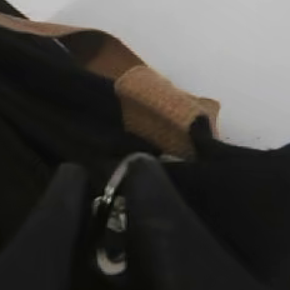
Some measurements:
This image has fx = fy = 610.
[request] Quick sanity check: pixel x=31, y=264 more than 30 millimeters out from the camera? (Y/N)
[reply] Y.
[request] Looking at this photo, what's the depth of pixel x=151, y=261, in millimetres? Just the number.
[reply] 91
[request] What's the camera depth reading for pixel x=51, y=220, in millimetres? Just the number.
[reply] 95
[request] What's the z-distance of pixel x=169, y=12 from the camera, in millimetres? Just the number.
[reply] 409
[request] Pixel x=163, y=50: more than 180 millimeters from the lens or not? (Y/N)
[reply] Y.
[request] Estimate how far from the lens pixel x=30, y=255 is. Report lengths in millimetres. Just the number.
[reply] 86
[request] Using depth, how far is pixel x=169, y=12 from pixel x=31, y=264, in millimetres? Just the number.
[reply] 343
